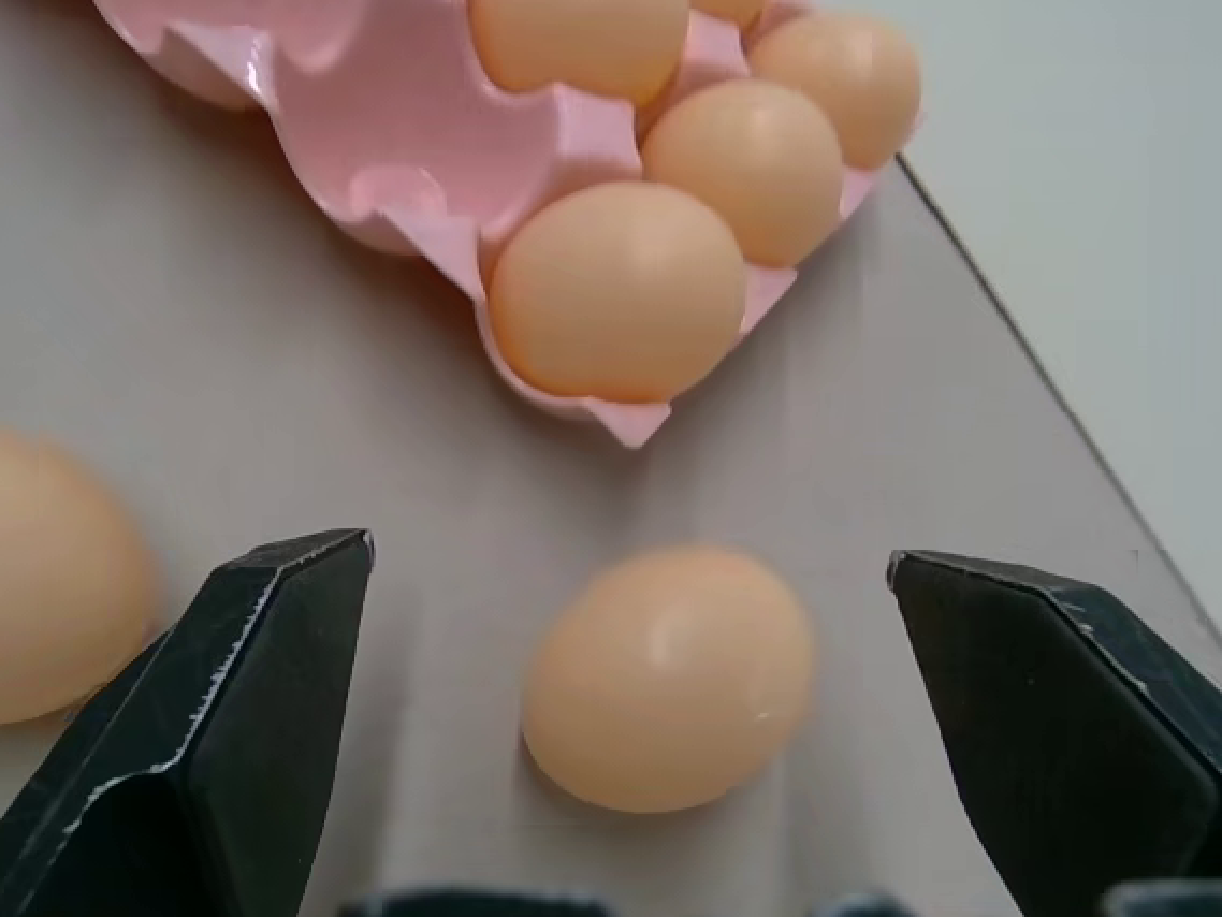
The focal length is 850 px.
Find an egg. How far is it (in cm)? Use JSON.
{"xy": [671, 677], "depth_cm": 11.2}
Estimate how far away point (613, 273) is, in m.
0.133
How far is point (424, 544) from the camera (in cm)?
14.2
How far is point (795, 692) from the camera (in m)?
0.119
